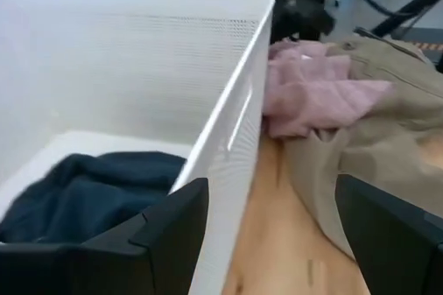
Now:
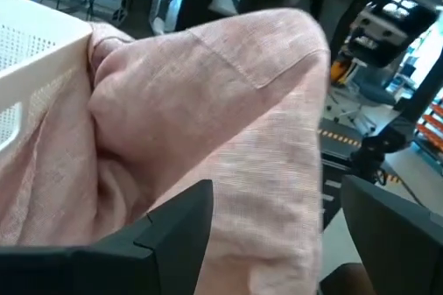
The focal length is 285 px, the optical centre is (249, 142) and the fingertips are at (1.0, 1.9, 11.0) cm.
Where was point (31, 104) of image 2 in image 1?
[256, 79]
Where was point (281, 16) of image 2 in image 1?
out of view
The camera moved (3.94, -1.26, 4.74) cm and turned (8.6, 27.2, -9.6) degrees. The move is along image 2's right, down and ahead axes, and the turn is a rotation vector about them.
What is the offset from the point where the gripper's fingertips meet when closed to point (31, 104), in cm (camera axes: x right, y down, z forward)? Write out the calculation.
In image 1: (256, 79)
Lens distortion: small
Corrected for the turn = (256, 79) rotated by (-8.6, -27.2, 9.6) degrees = (121, 109)
Disparity in x = 121 − 31 = 90 px
Pixels from centre = 121 − 249 = -128 px
Depth = (focal length × move right − pixels from centre × move ahead) ÷ disparity = (285 × 3.94 − (-128) × 4.74) ÷ 90 = (1122.9 − (-606.72)) ÷ 90 = 1729.62 ÷ 90 = 19.2 cm
Right of the camera ≈ -14.9 cm
Down from the camera ≈ -2.6 cm
From the fingertips = (right, down, depth) − fingertips = (-14.9, -2.6, 19.2) − (1.0, 1.9, 11.0) = (-15.9, -4.5, 8.2) cm
Would the fingertips close on that exact spot? no
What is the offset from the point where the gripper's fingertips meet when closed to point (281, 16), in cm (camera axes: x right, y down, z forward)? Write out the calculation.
In image 1: out of view, so can't triangulate
Estimated depth ≈ 15.2 cm
Right of the camera = (x − centre x) × depth ÷ focal length = (281 − 249) × 15.2 ÷ 285 = 1.7 cm
Down from the camera = (y − centre y) × depth ÷ focal length = (16 − 142) × 15.2 ÷ 285 = -6.7 cm
From the fingertips = (right, down, depth) − fingertips = (1.7, -6.7, 15.2) − (1.0, 1.9, 11.0) = (0.7, -8.6, 4.2) cm
Would the fingertips close on that exact spot? no
